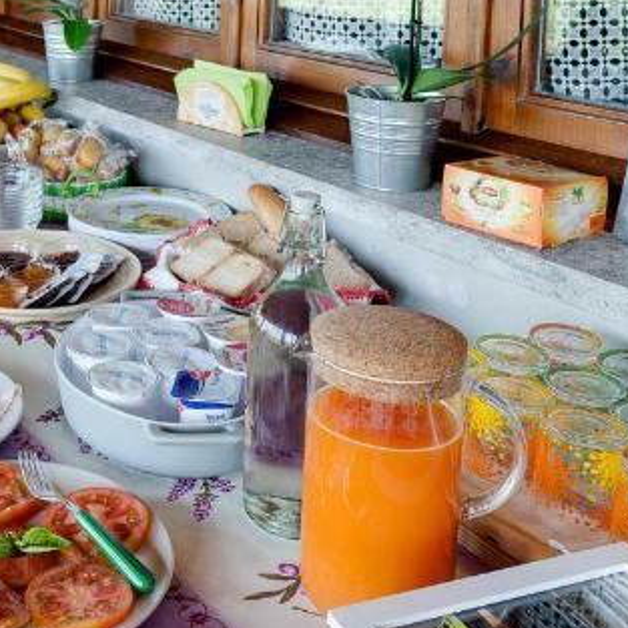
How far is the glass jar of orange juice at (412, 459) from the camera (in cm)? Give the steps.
Opposite edges: (399, 306), (399, 594)
True size ≈ 18.3 cm
Size in pixels = 594 - 306 = 288 px
Focal length ≈ 1090 px
Depth = focal length * true size / size in pixels = 1090 * 18.3 / 288 = 69.3 cm
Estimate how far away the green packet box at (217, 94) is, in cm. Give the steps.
Opposite edges: (174, 88), (269, 108)
True size ≈ 13.9 cm
Size in pixels = sqrt((269 - 174)^2 + (108 - 88)^2) = 97 px
Depth = focal length * true size / size in pixels = 1090 * 13.9 / 97 = 156.2 cm
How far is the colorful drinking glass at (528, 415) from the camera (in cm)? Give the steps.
Opposite edges: (488, 376), (532, 475)
True size ≈ 8.2 cm
Size in pixels = sqrt((532 - 488)^2 + (475 - 376)^2) = 108 px
Depth = focal length * true size / size in pixels = 1090 * 8.2 / 108 = 82.8 cm
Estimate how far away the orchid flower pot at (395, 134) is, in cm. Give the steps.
Opposite edges: (391, 86), (391, 194)
True size ≈ 12.1 cm
Size in pixels = 194 - 86 = 108 px
Depth = focal length * true size / size in pixels = 1090 * 12.1 / 108 = 122.1 cm
